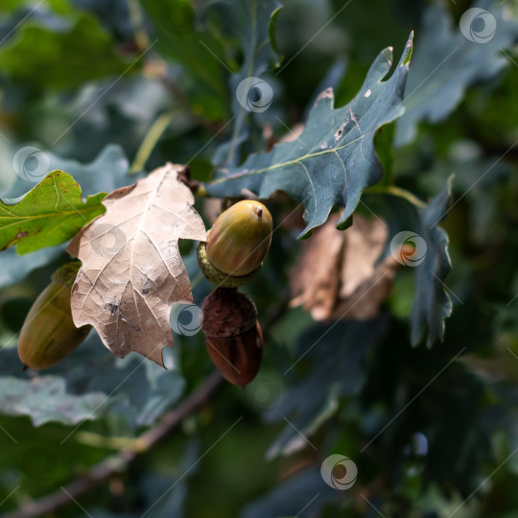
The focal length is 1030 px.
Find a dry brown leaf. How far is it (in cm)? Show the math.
Position in the image: (136, 264)
Endpoints: (113, 352), (167, 164)
Size in pixels = √((167 − 113)² + (352 − 164)²) = 196 px
Physical size ≈ 4.9 cm
Distance = focal length × physical size ÷ size in pixels = 1030 × 4.9 ÷ 196 = 25.8 cm
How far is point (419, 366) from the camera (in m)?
0.343
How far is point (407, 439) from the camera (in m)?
0.346
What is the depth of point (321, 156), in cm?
26.2
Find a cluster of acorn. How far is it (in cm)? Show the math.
Position in the image: (218, 308)
Endpoints: (18, 341), (260, 268)
Size in pixels = √((260 − 18)² + (341 − 268)²) = 253 px
Physical size ≈ 6.7 cm
Distance = focal length × physical size ÷ size in pixels = 1030 × 6.7 ÷ 253 = 27.3 cm
